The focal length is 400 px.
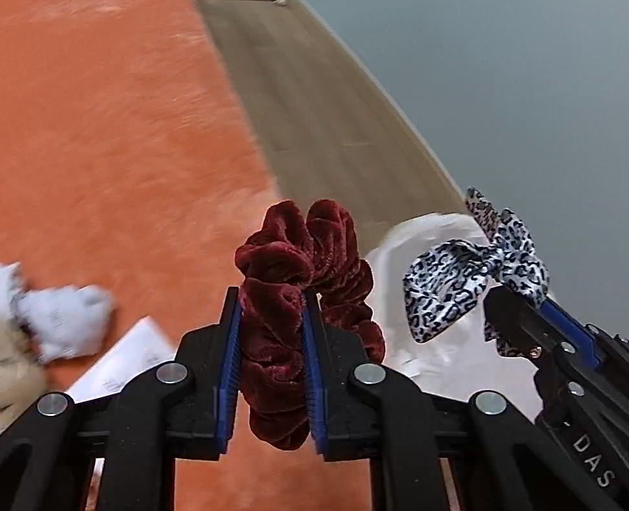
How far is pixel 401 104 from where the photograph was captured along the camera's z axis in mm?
1319

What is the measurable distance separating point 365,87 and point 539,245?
88.3 cm

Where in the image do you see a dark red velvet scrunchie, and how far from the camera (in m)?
[301, 285], 0.121 m

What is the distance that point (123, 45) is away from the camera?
462 mm

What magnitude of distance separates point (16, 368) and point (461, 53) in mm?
1247

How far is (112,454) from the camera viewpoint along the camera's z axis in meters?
0.056

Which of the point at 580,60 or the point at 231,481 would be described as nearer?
the point at 231,481

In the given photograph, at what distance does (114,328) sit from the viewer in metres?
0.278

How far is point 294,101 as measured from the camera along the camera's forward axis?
1296 mm

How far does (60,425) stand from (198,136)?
395 millimetres

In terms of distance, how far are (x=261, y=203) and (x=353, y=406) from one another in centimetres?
33.4

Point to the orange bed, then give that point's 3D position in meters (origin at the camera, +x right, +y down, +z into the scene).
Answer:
(12, 112), at (-0.356, -0.158, 0.346)

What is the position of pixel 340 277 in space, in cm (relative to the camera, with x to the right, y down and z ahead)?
(0.9, 0.8, 14.1)

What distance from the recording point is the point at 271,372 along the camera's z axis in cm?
11.7

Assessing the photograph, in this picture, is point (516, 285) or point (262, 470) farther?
point (262, 470)

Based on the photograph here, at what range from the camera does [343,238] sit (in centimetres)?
14.0

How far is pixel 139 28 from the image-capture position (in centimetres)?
49.4

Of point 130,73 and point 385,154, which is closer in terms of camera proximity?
point 130,73

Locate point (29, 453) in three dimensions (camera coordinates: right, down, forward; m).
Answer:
(-0.051, 0.040, 0.054)
